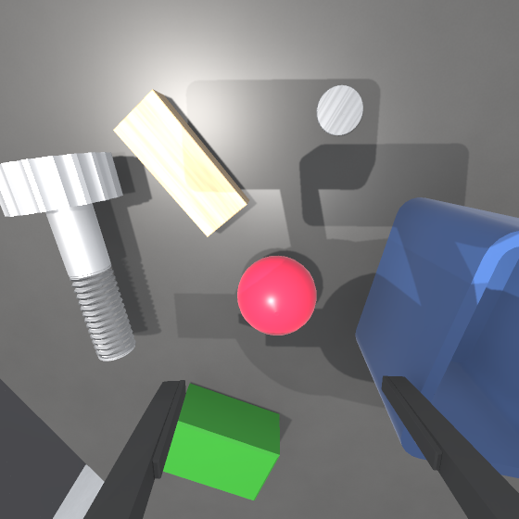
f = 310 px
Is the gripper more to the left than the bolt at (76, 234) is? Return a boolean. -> False
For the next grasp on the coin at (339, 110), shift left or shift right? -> Right, judging by the image.
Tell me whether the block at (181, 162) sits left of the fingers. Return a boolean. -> True
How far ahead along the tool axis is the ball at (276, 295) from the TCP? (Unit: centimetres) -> About 2.8 cm along the axis.
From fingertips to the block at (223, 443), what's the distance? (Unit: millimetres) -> approx 86 mm
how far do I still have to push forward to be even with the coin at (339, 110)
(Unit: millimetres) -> About 54 mm, forward only.
